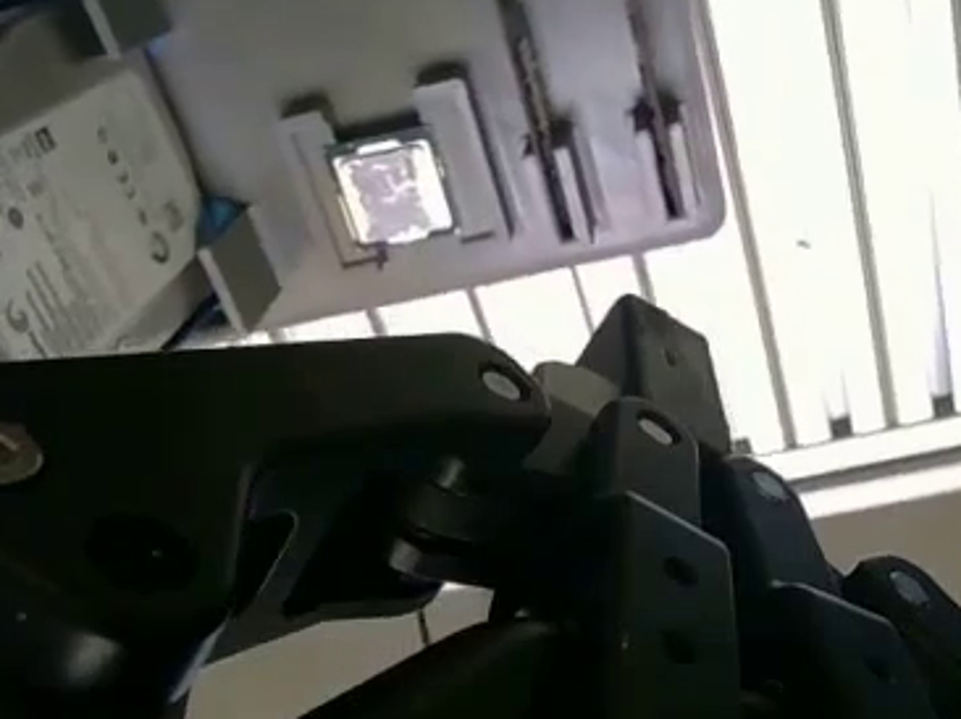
Input: Give me the width of the processor chip at <389, 179>, please.
[A] 2.2 in
[B] 0.9 in
[C] 1.4 in
[D] 0.5 in
Output: [C] 1.4 in
Input: Estimate the distance from the camera to the processor chip at <389, 179>.
[A] 26.7 in
[B] 53.7 in
[C] 13.3 in
[D] 107.6 in
Output: [C] 13.3 in
